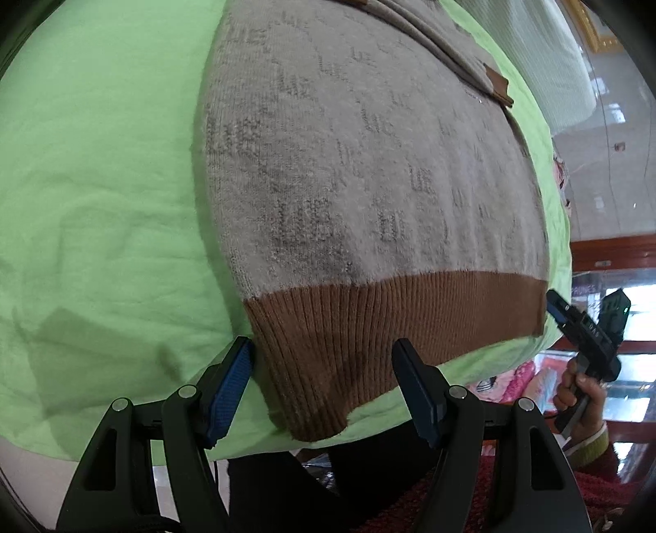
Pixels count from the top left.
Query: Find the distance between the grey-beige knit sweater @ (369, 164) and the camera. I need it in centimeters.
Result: The camera is 14.3 cm from the grey-beige knit sweater @ (369, 164).
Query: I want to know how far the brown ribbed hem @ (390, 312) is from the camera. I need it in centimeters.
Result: Approximately 14.3 cm.
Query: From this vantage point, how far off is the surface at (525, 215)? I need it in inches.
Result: Roughly 11.0 in from the viewpoint.
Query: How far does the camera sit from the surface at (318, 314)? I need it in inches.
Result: The camera is 4.8 in from the surface at (318, 314).
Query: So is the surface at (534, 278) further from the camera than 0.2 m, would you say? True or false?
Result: True.
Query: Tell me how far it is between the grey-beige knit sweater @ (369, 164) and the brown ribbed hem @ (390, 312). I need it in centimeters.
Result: Roughly 9.0 cm.
